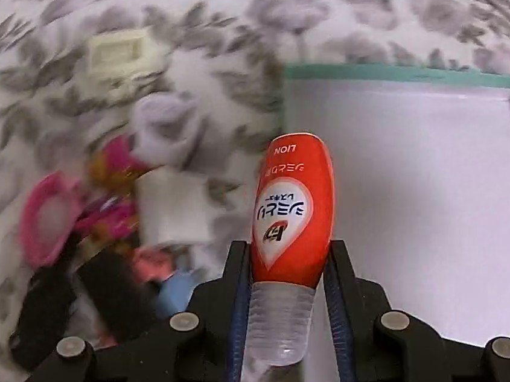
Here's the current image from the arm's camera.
Q: how wide would u say the orange glue stick is
No need to be exact. Don't use digits.
A: Twenty-four millimetres.
Q: What is the distance between the camera and the orange glue stick? No need to be exact. Don't use digits.
A: One hundred twelve millimetres.
